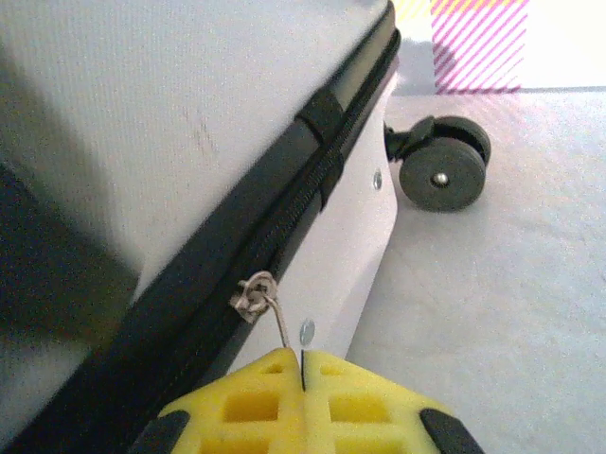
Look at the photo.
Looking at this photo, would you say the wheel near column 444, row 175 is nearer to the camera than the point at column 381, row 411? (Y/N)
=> N
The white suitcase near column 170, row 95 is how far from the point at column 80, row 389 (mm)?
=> They're about 68 mm apart.
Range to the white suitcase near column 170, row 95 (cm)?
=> I'd say 9.1 cm.
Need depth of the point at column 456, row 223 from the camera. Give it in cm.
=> It's about 26.5 cm away.
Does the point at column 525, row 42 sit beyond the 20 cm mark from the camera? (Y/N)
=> Y
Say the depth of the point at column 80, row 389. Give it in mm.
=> Roughly 73 mm from the viewpoint.
